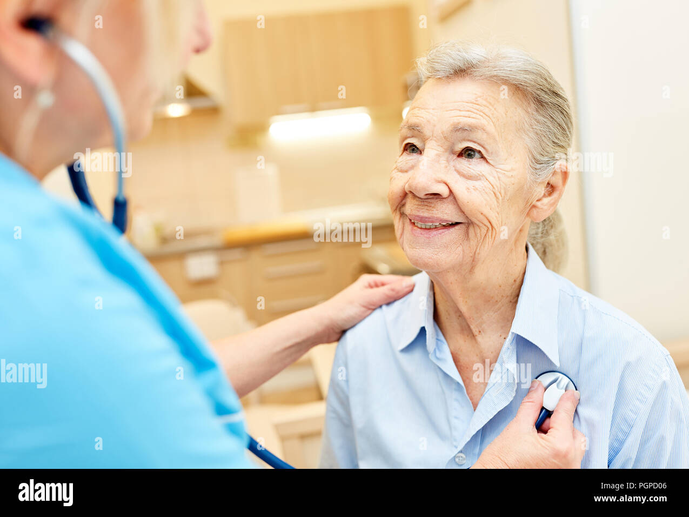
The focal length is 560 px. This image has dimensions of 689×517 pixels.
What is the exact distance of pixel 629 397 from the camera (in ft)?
2.84

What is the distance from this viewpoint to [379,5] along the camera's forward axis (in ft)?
14.5

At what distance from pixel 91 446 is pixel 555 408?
2.39 feet

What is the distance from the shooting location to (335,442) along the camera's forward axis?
112 cm

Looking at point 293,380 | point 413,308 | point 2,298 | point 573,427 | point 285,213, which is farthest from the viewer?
point 285,213

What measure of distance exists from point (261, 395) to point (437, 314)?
156cm

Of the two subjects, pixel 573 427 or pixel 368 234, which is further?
pixel 368 234

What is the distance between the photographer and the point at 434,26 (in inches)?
72.6

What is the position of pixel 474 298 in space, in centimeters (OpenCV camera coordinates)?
(23, 7, 101)

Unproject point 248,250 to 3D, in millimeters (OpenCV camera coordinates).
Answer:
(-657, -57, 3836)

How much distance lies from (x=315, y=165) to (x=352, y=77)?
0.79 meters

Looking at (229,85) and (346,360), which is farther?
(229,85)

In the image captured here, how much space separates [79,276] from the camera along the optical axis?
0.32m

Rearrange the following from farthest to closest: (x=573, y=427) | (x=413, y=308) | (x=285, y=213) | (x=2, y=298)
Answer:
(x=285, y=213) → (x=413, y=308) → (x=573, y=427) → (x=2, y=298)

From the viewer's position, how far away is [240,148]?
4564mm

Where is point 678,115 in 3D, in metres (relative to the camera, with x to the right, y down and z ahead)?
(0.73, -0.31, 1.23)

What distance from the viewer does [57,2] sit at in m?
0.34

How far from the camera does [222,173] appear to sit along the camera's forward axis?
4559 mm

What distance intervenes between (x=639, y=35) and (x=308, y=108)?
3208 millimetres

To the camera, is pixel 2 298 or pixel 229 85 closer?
pixel 2 298

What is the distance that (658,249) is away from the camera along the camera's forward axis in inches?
50.3

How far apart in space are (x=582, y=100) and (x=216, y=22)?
12.6 feet

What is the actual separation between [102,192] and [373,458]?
1.73 m
